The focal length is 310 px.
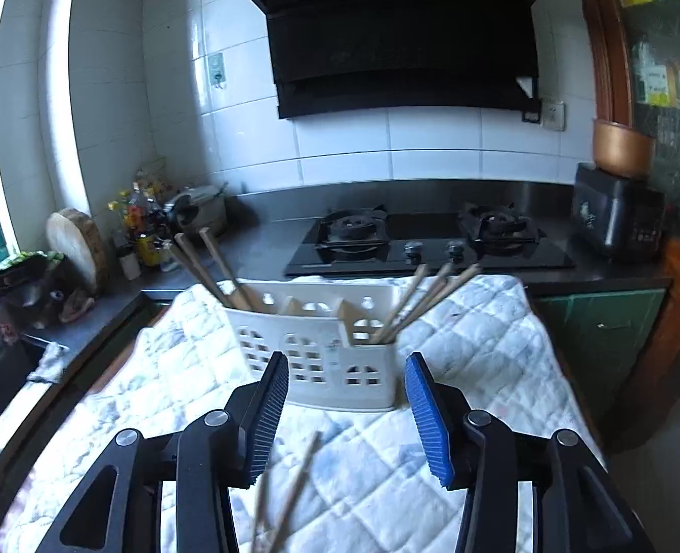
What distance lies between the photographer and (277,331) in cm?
31.3

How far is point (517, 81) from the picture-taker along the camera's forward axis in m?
0.758

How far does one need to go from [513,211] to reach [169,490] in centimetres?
103.8

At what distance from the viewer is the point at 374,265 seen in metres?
0.746

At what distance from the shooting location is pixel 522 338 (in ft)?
1.345

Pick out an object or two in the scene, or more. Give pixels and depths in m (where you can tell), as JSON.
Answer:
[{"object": "range hood", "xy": [396, 29], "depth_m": 0.724}, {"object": "white basket", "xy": [325, 358], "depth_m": 0.317}, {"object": "glass cabinet", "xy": [664, 39]}, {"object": "quilted cloth", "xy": [487, 353], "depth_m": 0.403}]

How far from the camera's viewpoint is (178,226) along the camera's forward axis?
0.953 meters

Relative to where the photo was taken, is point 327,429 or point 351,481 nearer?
point 351,481

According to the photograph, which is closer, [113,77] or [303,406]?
[303,406]

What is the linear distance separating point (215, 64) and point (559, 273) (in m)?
1.317

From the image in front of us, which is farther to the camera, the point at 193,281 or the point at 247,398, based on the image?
the point at 193,281

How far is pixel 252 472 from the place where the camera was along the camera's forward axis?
6.5cm

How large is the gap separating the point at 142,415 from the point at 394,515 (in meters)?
0.363

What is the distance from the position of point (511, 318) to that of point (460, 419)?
0.456m

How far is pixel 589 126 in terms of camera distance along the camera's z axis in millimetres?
795

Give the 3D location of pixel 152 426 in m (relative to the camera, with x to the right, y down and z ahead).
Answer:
(-0.260, 0.205, 0.337)

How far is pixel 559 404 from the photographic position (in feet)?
0.960

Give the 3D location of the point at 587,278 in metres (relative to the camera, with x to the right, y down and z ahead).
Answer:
(0.591, 0.001, 0.573)
